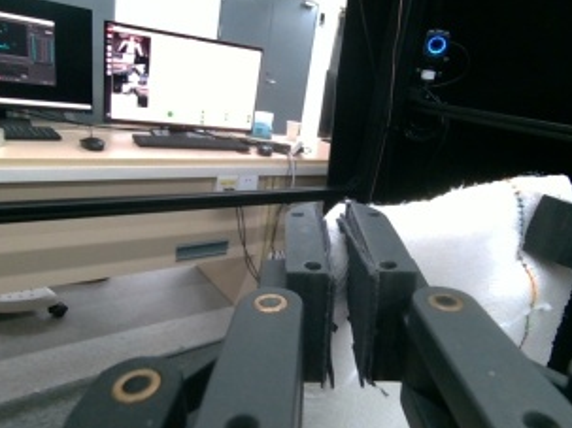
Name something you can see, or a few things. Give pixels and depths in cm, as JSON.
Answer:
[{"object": "wooden desk", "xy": [78, 166], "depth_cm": 115.7}, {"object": "towel", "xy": [465, 251], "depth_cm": 13.6}]

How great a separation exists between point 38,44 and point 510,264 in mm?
1590

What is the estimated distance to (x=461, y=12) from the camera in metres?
1.25

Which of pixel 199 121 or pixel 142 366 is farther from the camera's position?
pixel 199 121

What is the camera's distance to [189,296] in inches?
74.94

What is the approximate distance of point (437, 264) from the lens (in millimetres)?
126

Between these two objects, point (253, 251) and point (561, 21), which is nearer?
point (561, 21)

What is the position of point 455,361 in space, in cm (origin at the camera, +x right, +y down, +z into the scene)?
(2.3, 2.0, 5.6)

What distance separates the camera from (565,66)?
1.04 m

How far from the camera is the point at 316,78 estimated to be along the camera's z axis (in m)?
4.29

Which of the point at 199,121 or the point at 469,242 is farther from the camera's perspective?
the point at 199,121

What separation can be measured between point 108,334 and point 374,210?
168.2 cm

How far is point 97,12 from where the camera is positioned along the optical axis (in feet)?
5.30

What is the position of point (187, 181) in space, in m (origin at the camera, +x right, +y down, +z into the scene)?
(-0.331, -0.108, 1.381)

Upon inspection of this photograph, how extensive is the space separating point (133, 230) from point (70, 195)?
0.823ft

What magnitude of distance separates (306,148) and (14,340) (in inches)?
53.00

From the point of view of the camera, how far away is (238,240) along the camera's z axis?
1.64m

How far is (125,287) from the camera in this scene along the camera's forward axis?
1.88 meters
